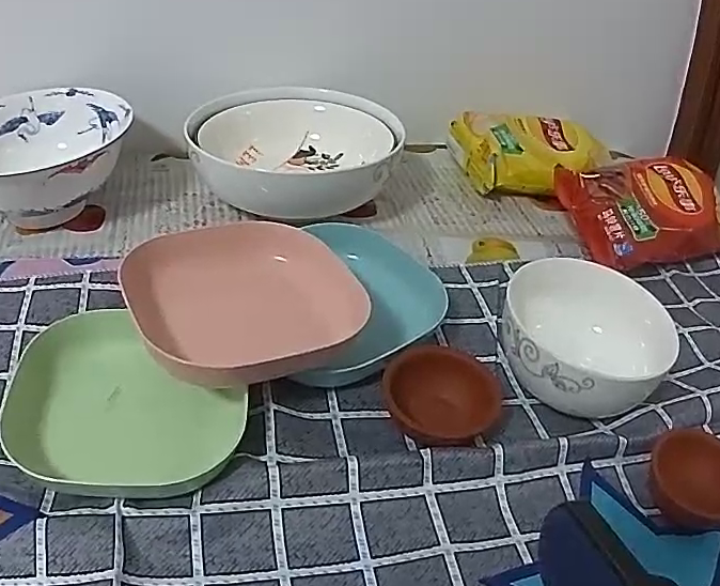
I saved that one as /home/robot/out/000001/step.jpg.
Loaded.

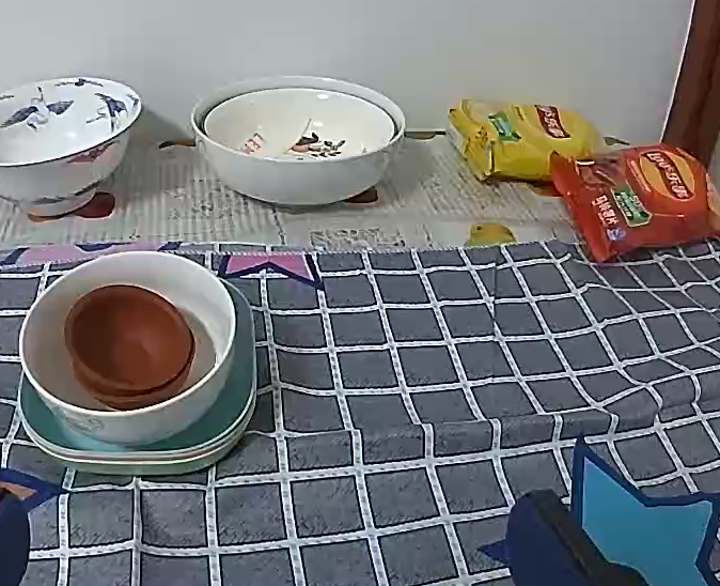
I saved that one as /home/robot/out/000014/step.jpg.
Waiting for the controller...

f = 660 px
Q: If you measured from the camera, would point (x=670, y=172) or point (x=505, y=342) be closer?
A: Point (x=505, y=342) is in front.
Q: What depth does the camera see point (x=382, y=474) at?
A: That's 37 centimeters.
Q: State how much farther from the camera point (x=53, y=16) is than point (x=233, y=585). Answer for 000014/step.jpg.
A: The gap is 26 centimeters.
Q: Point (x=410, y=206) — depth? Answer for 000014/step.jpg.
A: Approximately 61 centimeters.
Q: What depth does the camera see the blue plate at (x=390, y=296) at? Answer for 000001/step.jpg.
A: The depth is 48 centimeters.
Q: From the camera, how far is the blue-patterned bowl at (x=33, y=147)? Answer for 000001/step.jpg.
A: Somewhere near 58 centimeters.
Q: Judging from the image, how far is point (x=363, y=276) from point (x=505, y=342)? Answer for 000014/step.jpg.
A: That's roughly 12 centimeters.
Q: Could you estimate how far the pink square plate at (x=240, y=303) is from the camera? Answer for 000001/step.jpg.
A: I'd say 42 centimeters.
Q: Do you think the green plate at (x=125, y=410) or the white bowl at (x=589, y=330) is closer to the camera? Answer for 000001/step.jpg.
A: The green plate is the nearer one.
